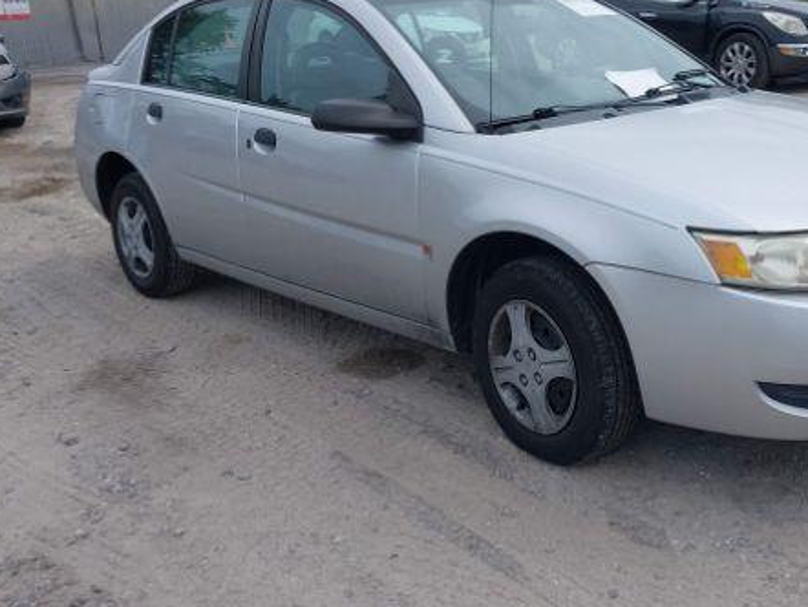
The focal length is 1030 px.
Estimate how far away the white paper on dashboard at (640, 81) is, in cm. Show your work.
Opposite edges: (610, 83), (666, 80)
True size ≈ 22.7 cm
Size in the image = √((666 − 610)² + (83 − 80)²) = 56 px
Depth = focal length × true size / size in the image = 1030 × 22.7 / 56 = 417.5 cm
